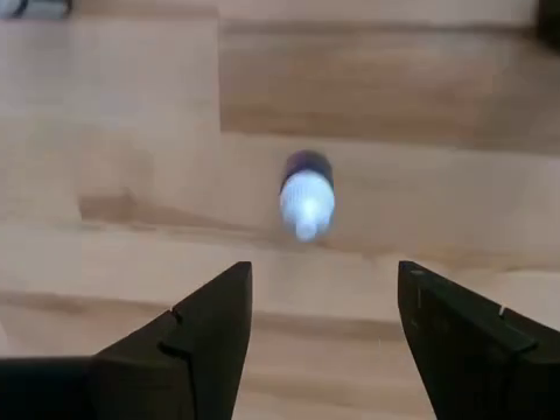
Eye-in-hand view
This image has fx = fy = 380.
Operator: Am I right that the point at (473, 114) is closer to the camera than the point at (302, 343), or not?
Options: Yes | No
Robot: Yes
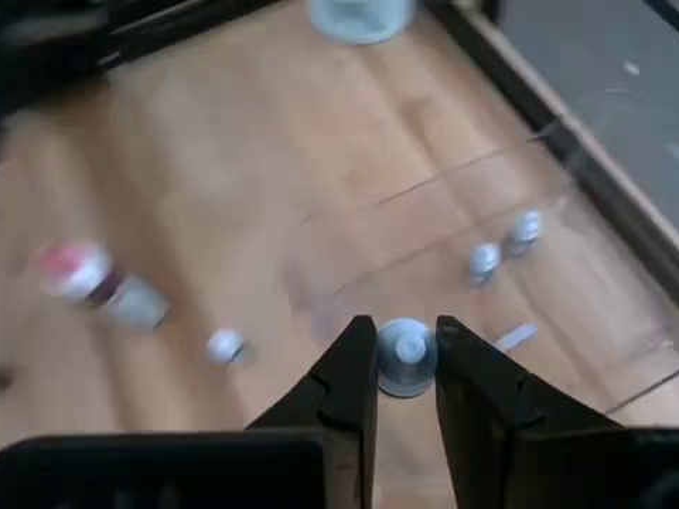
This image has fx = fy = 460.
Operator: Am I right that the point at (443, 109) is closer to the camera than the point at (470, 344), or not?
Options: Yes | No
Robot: No
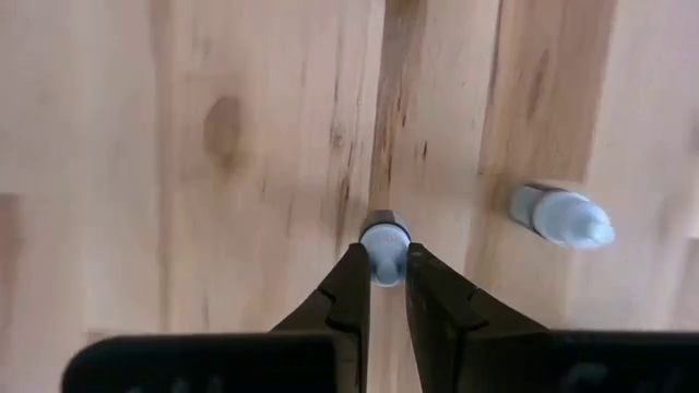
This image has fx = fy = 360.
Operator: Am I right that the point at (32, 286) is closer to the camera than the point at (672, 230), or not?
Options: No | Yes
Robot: No
